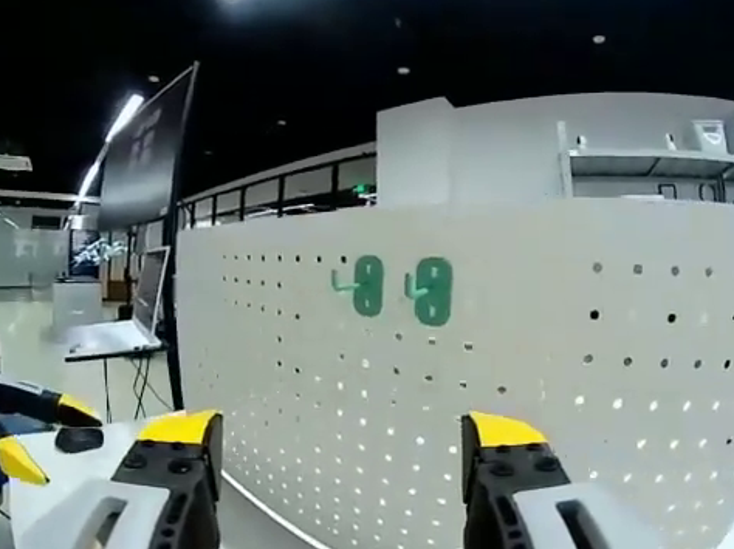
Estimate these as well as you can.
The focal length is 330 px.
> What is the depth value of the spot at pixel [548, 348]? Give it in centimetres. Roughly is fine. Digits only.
17
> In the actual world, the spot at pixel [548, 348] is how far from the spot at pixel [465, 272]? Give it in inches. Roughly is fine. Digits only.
3
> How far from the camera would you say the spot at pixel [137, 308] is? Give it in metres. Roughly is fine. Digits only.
0.86
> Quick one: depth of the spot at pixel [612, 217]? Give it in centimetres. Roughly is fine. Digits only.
14
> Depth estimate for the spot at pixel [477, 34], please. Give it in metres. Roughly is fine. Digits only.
1.78
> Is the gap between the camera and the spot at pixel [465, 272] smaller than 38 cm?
Yes.
